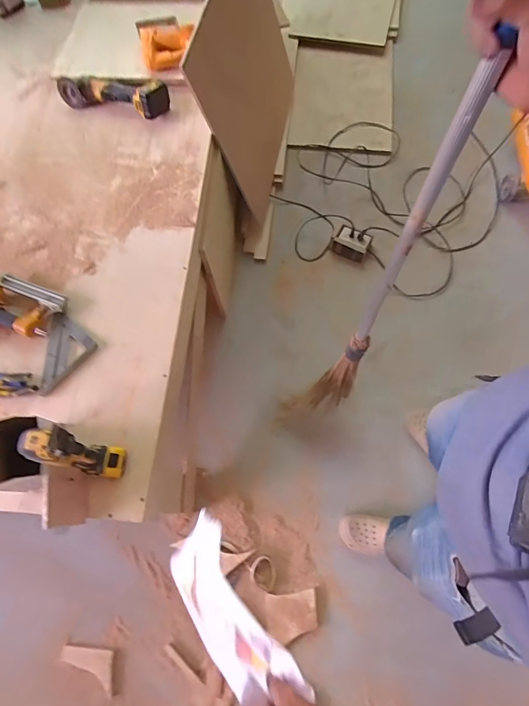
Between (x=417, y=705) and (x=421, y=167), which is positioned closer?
(x=417, y=705)

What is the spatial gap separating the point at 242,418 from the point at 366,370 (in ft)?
1.619

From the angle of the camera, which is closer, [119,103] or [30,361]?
[30,361]

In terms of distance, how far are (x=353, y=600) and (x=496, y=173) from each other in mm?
1904

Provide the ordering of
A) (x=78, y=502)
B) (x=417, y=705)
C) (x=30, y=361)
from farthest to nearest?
(x=417, y=705) > (x=30, y=361) > (x=78, y=502)

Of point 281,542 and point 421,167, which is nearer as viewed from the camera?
point 281,542

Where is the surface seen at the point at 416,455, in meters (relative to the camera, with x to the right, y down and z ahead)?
(0.512, 0.344, 1.304)

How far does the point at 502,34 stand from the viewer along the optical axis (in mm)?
341

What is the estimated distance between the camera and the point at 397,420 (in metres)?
1.359

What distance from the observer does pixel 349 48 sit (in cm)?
218.6

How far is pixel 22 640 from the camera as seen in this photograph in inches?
43.51

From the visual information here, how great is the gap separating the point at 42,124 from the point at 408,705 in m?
2.092

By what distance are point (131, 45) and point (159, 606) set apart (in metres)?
1.915

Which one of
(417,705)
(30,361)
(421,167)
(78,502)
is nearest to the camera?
(78,502)

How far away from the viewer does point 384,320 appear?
4.919 ft

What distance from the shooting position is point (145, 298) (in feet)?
3.384

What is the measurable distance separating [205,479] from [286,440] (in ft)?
1.012

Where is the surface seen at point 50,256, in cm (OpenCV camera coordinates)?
(-60.4, -27.3, 109.1)

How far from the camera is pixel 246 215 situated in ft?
5.265

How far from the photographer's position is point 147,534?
1.244 metres

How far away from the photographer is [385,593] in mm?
1200

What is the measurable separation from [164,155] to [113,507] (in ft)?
3.361

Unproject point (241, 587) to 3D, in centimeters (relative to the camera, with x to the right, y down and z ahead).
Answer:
(-7.2, 72.6, 119.5)
